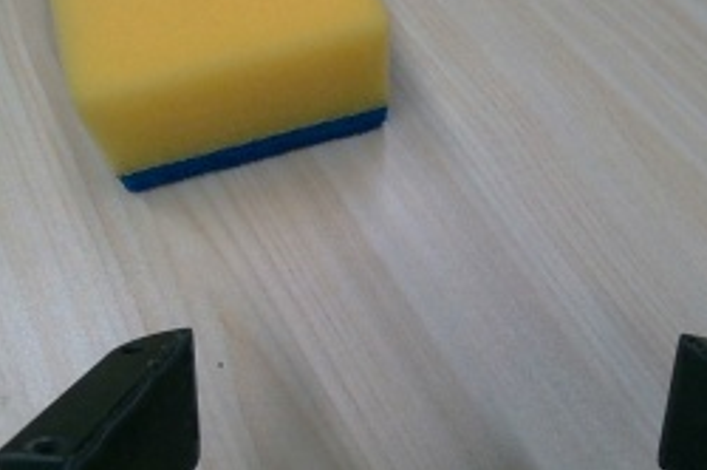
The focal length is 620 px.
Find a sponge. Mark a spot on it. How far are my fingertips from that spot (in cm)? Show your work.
Where the fingertips would meet: at (418, 352), depth: about 11.2 cm
Sponge: at (227, 69), depth: about 12.9 cm
Forward = object depth - fingertip depth = 12.9 - 11.2 = 1.7 cm
Right of the fingertips: about -3.9 cm
Down from the fingertips: about -5.8 cm
Total distance = sqrt(forward^2 + right^2 + down^2) = sqrt(1.7^2 + (-3.9)^2 + (-5.8)^2) = 7.2 cm
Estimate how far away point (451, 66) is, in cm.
17.0
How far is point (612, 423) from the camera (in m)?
0.135
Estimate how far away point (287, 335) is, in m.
0.143
